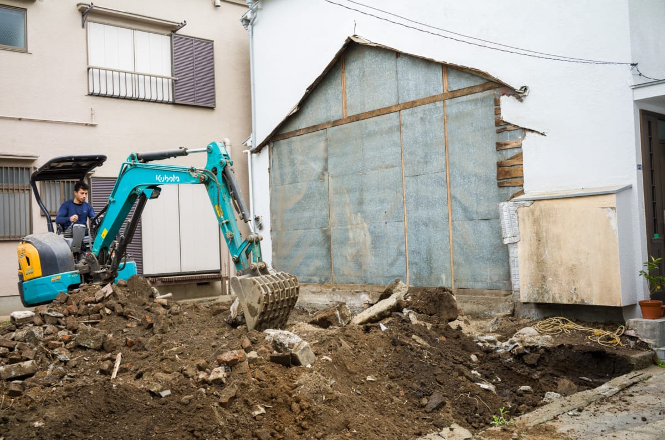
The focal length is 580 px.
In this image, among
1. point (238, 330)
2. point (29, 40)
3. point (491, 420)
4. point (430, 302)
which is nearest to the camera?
point (491, 420)

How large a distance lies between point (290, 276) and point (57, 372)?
2808mm

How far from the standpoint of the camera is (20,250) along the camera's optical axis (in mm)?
8531

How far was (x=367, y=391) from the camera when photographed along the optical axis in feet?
18.6

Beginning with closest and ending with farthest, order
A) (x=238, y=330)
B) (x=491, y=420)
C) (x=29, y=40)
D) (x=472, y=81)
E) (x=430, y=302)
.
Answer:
(x=491, y=420)
(x=238, y=330)
(x=430, y=302)
(x=472, y=81)
(x=29, y=40)

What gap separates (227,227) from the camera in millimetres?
7543

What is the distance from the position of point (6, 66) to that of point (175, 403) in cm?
1003

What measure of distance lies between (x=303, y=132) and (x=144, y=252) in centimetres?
469

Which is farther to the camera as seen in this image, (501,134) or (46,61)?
(46,61)

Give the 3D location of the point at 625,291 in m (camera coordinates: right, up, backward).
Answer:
(3.86, -0.94, -7.69)

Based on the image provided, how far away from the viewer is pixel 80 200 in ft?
29.5

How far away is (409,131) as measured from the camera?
10906 millimetres

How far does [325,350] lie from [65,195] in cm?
871

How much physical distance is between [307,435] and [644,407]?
335 centimetres

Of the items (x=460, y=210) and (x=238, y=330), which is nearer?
(x=238, y=330)

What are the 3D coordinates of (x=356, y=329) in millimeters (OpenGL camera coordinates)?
(288, -1306, -6969)

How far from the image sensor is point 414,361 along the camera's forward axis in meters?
6.32

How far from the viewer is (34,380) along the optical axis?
18.4 ft

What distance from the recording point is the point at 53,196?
12.4m

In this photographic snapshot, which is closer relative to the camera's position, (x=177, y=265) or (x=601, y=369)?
(x=601, y=369)

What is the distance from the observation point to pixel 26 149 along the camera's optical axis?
12.1 m

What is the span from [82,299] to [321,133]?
6.57 m

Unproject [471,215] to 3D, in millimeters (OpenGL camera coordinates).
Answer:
(2345, 70, -9828)
